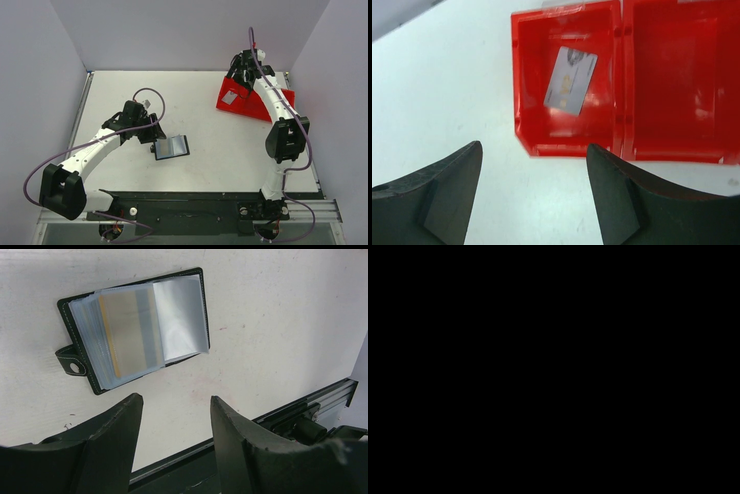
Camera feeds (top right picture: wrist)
### How far should the jaws open to grab the silver-grey credit card near <570, 80>?
2.1 inches

### Find the depth of the silver-grey credit card near <570, 80>.
12.6 inches

### I'd like the real length of the silver-grey credit card near <570, 80>, please.
3.4 inches

